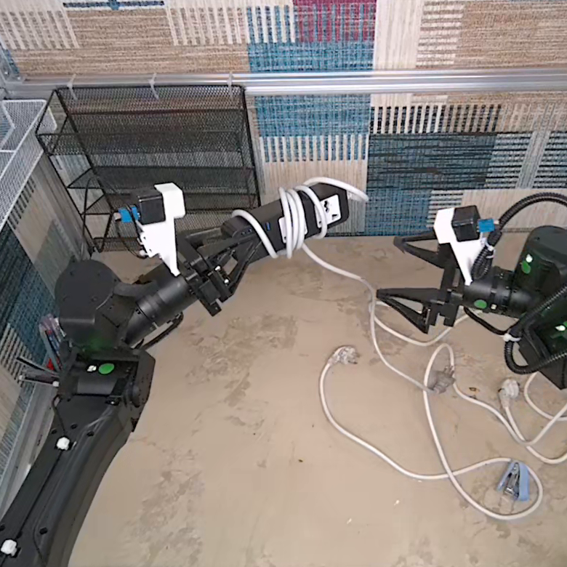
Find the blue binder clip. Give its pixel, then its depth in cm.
(516, 481), 86.5 cm
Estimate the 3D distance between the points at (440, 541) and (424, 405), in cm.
20.8
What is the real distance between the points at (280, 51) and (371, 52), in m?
0.154
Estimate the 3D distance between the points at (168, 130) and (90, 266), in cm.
59.9
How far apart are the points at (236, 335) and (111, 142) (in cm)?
44.6
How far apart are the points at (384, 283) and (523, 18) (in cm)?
53.7
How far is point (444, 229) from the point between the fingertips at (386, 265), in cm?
11.3
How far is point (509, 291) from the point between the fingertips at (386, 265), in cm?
15.6
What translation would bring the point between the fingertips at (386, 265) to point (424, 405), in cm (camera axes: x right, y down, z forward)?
8.6, 22.3, 20.8
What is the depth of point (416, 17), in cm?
89.3
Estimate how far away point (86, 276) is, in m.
0.528
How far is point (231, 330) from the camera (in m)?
1.081
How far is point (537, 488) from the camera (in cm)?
87.8
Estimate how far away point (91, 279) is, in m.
0.526
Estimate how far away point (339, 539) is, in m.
0.834
